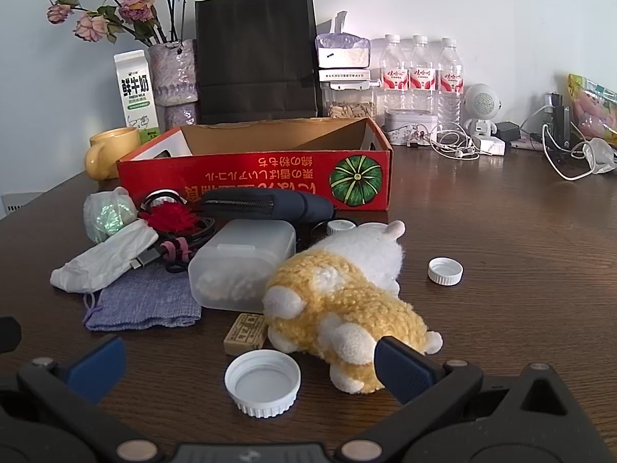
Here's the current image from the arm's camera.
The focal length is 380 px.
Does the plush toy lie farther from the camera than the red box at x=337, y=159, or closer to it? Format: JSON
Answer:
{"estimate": "closer"}
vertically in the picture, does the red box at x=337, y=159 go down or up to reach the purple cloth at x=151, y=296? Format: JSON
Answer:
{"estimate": "down"}
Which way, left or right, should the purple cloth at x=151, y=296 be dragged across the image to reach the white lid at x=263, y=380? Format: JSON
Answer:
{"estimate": "right"}
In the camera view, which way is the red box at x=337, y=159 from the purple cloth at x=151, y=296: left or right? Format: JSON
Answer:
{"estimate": "right"}
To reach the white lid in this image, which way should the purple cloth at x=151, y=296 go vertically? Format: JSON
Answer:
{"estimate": "down"}
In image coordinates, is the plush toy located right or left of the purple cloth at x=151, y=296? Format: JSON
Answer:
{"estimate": "right"}
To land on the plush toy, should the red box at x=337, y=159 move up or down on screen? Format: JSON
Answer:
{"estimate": "down"}
